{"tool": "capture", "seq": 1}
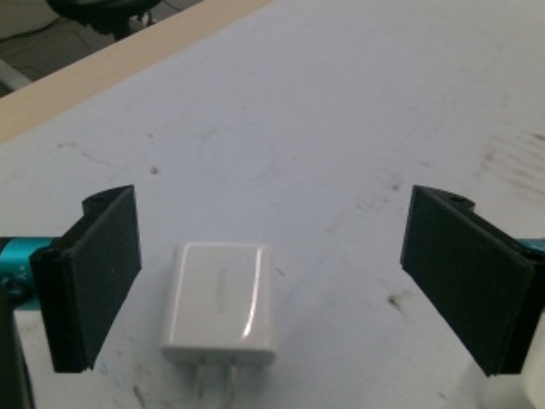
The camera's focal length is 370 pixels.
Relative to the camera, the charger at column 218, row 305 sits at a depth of 15.2 cm.
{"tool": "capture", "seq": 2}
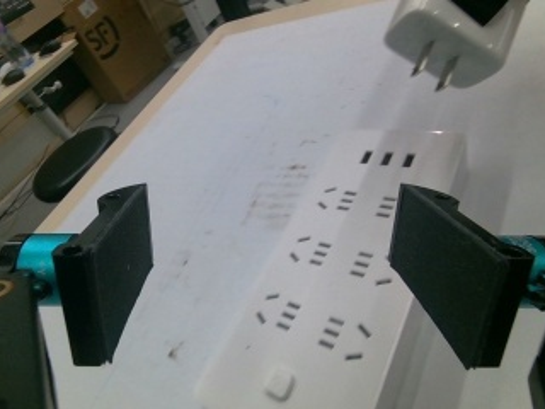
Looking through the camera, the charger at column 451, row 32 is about 17.4 cm away.
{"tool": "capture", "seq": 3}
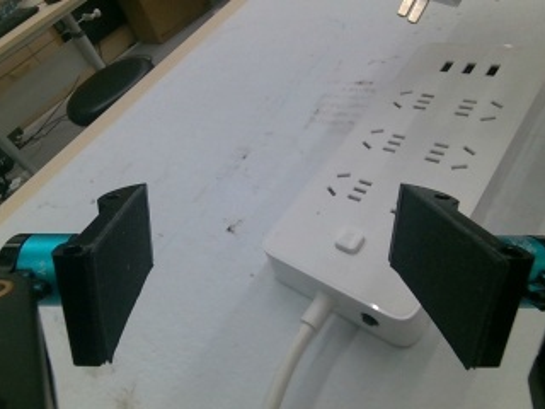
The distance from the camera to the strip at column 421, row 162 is 21.8 cm.
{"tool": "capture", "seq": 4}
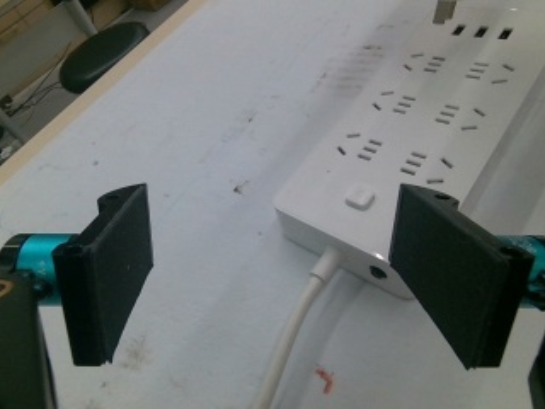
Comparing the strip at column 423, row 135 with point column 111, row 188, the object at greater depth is point column 111, row 188.
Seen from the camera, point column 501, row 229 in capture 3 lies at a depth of 21.1 cm.
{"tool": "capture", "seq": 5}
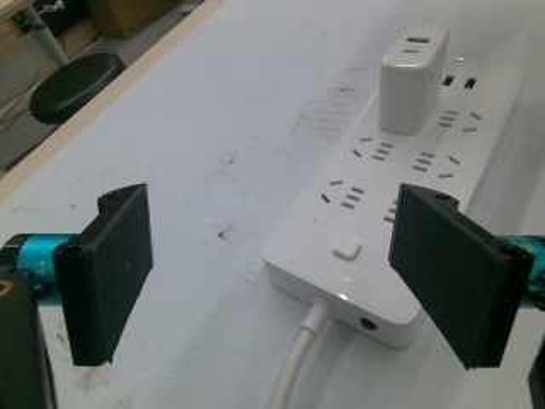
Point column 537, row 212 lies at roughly 22.8 cm from the camera.
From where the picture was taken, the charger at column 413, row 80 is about 22.2 cm away.
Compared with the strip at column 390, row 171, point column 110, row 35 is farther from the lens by 218.5 cm.
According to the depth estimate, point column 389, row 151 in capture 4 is 21.5 cm from the camera.
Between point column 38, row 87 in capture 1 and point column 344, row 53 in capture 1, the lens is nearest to point column 38, row 87 in capture 1.
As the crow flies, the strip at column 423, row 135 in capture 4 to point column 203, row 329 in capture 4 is 16.5 cm.
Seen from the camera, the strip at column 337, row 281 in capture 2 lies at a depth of 20.6 cm.
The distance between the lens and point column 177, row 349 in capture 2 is 24.5 cm.
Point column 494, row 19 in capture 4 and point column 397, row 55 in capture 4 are 6.7 cm apart.
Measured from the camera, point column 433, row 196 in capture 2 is 10.1 cm away.
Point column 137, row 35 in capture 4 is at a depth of 106.5 cm.
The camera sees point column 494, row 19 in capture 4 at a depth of 26.4 cm.
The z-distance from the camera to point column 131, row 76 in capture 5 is 47.2 cm.
